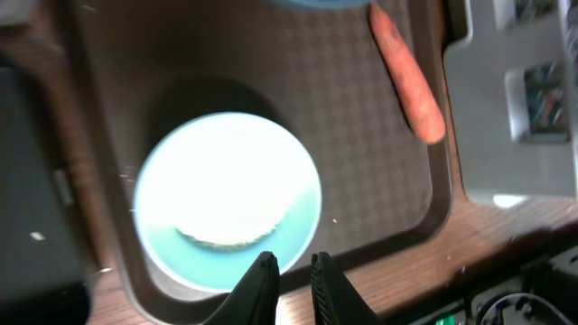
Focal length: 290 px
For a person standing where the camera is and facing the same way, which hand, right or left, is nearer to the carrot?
right

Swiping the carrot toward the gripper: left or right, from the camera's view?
left

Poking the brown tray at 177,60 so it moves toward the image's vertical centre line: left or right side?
left

